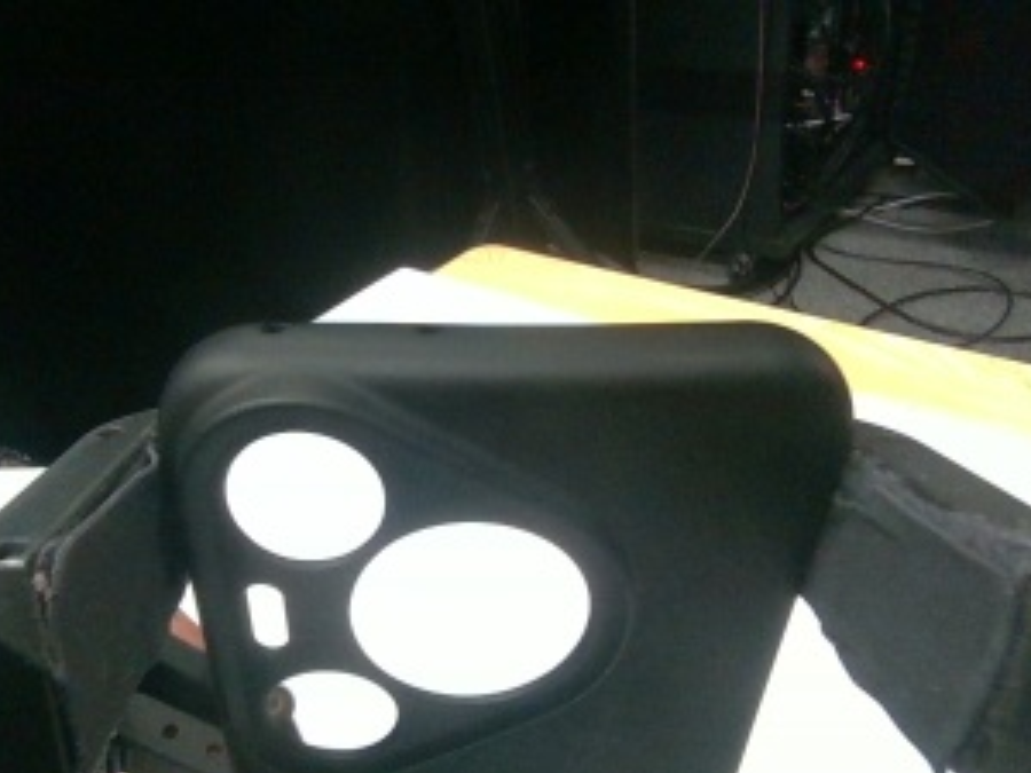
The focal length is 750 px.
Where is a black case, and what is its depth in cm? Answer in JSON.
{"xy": [637, 438], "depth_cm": 8.0}
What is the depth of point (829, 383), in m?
0.079
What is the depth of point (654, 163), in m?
1.515
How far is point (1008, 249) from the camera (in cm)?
155.4
